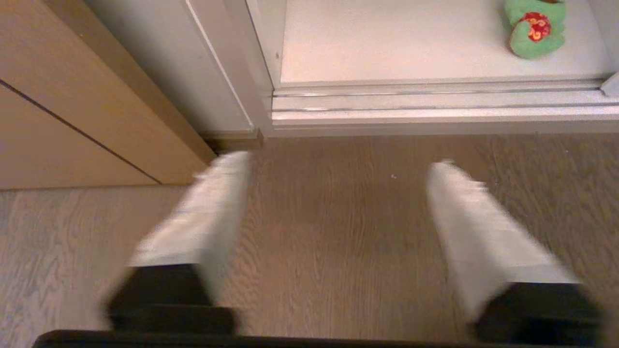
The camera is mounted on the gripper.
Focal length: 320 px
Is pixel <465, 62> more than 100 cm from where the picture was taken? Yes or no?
No

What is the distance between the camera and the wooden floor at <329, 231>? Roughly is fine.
Its depth is about 70 cm.

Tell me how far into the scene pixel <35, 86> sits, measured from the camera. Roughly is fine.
The depth is 41 cm.

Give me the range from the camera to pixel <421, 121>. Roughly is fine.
It's roughly 73 cm from the lens.

